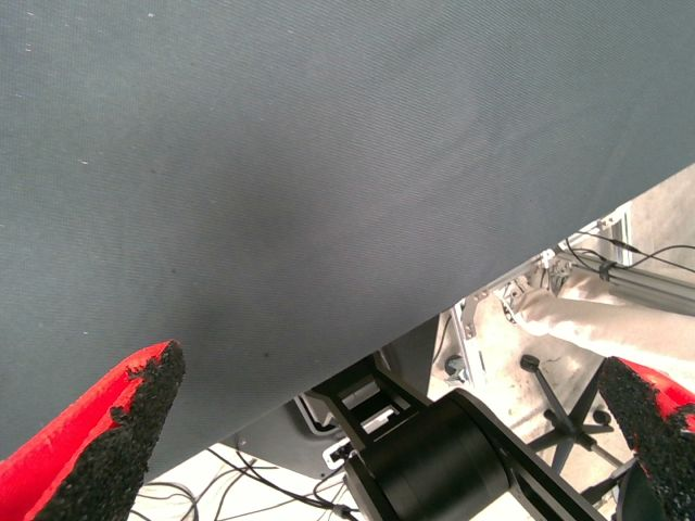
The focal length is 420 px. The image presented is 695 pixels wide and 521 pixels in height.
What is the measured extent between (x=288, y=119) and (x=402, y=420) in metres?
0.475

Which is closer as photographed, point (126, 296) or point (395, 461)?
point (126, 296)

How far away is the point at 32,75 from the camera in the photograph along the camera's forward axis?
127 mm

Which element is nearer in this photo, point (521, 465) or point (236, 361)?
point (236, 361)

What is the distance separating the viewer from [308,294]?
0.599 feet

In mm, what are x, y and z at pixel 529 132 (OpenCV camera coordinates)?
(87, -66, 209)

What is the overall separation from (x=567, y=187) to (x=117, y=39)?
21.5cm

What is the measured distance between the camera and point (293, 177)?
0.167 metres

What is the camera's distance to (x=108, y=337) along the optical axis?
154mm

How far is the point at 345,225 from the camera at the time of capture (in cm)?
18.2

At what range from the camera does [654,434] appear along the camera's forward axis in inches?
3.07

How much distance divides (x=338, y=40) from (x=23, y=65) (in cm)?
10.3

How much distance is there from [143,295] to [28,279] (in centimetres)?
3.5

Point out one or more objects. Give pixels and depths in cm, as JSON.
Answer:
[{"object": "black stand", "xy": [434, 466], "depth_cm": 44.6}]

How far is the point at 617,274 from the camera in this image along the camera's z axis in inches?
47.53

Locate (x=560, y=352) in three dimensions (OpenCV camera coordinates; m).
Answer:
(0.826, 0.351, 1.683)

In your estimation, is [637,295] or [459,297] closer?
[459,297]

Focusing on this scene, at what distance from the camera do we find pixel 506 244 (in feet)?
0.723
